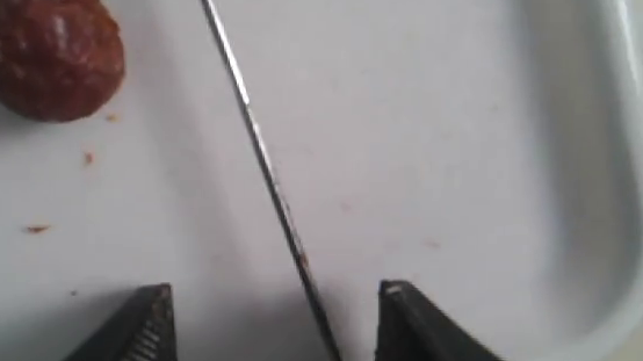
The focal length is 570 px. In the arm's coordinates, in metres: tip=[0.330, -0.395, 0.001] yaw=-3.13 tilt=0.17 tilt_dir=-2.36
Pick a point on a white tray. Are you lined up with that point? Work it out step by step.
White tray: at (440, 67)
Spot straight below the gripper: (274, 313)
Offset right in the image ≈ 0.035 m
Offset up in the image ≈ 0.053 m
Image right, in the arm's axes = (cos(yaw), sin(yaw)) = (cos(-3.13), sin(-3.13)) = (-1.000, -0.012)
Image up, in the arm's axes = (-sin(yaw), cos(yaw)) = (0.012, -1.000)
Move = offset right · image right + offset up · image up = 0.035 · (-1.000, -0.012) + 0.053 · (0.012, -1.000) = (-0.034, -0.053) m
Goal = tip + move = (0.330, -0.395) + (-0.034, -0.053) = (0.296, -0.448) m
Length of the move = √((-0.034)² + (-0.053)²) = 0.063 m
Lined up (within 0.02 m)? 0.063 ≥ 0.02, so no
